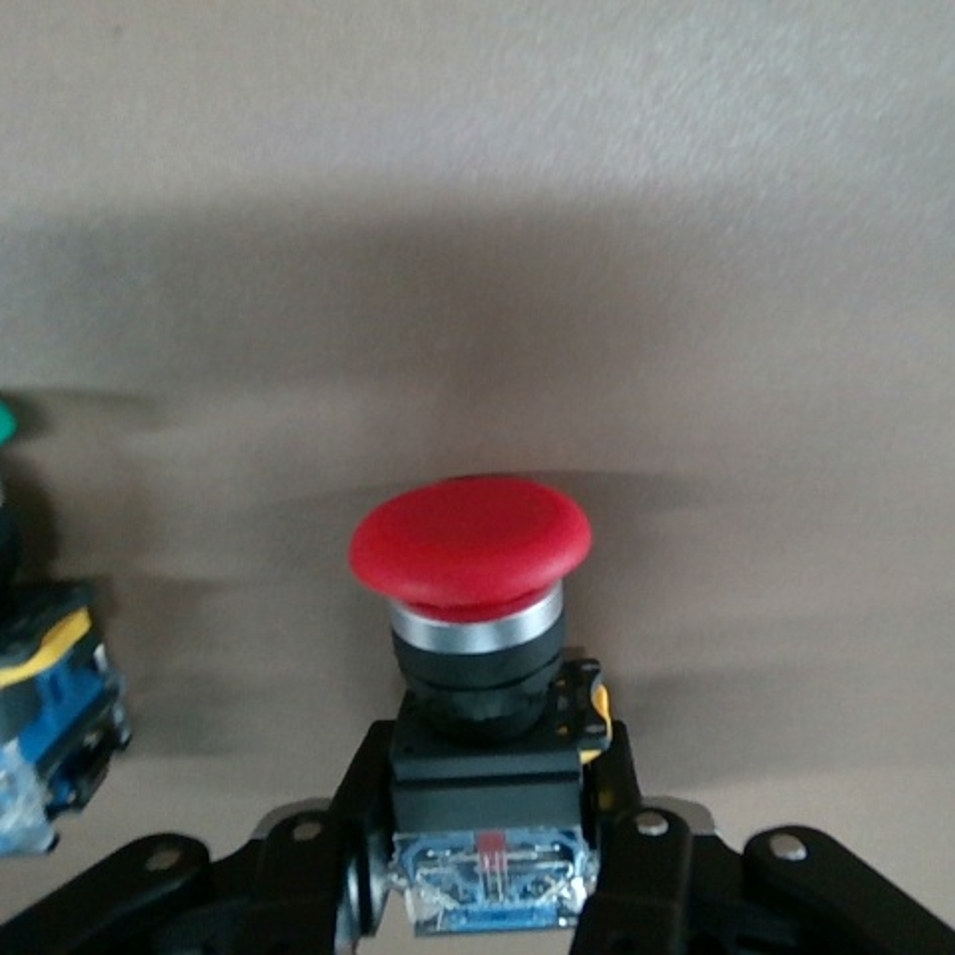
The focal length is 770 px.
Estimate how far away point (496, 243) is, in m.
0.127
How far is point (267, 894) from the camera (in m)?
0.096
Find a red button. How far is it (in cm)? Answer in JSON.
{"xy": [466, 548], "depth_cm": 11.9}
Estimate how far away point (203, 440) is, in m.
0.137
